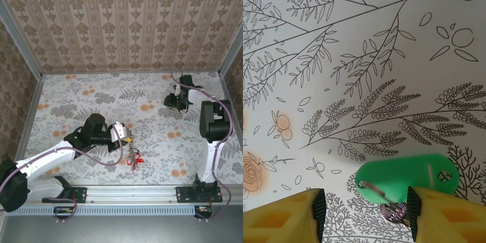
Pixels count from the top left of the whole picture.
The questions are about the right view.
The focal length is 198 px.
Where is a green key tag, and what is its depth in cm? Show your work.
Position in the image: (403, 174)
Edges: (356, 185), (457, 172)
Apparent size = sqrt((457 - 356)^2 + (185 - 172)^2) = 102 px
True size ≈ 5.0 cm
Distance = focal length * true size / apparent size = 198 * 5.0 / 102 = 9.7 cm
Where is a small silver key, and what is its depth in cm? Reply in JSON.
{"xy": [394, 211], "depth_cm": 10.3}
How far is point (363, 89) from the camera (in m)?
0.102
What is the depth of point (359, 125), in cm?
10.5
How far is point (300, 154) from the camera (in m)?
0.122
